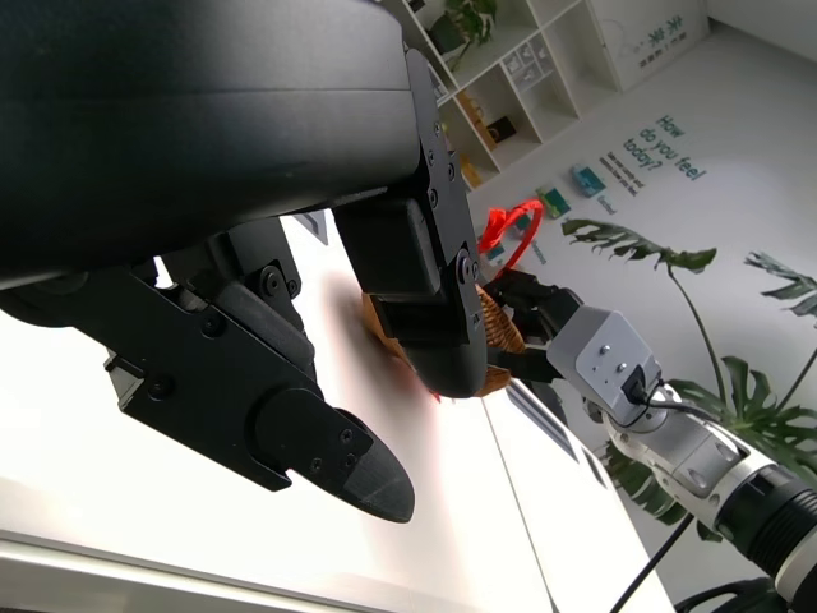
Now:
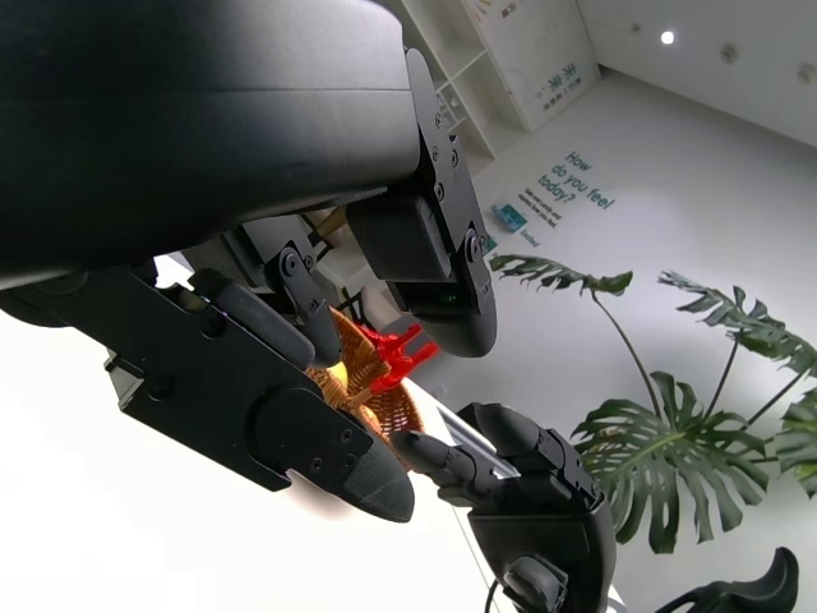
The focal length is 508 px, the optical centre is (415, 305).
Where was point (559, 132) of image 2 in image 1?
[653, 92]
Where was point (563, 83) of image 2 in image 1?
[665, 38]
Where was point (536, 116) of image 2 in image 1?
[630, 74]
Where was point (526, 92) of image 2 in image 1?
[622, 46]
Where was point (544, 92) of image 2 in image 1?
[642, 47]
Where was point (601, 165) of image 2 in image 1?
[696, 132]
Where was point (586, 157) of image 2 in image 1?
[680, 122]
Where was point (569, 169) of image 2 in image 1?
[660, 134]
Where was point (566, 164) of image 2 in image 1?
[656, 128]
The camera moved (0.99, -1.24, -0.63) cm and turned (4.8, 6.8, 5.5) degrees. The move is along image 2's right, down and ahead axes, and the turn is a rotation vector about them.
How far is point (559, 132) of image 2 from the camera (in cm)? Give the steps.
Match in image 1: (653, 92)
Lens distortion: small
With the camera's turn undone = (653, 92) rotated by (-4.8, -6.8, -5.5) degrees = (559, 131)
Disparity in y = 131 - 132 = -1 px, too small to triangulate
Estimated depth ≈ 345.4 cm
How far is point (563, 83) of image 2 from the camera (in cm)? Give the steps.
Match in image 1: (665, 38)
Lens distortion: small
With the camera's turn undone = (665, 38) rotated by (-4.8, -6.8, -5.5) degrees = (564, 83)
Disparity in x = 564 - 563 = 1 px, too small to triangulate
Estimated depth ≈ 347.6 cm
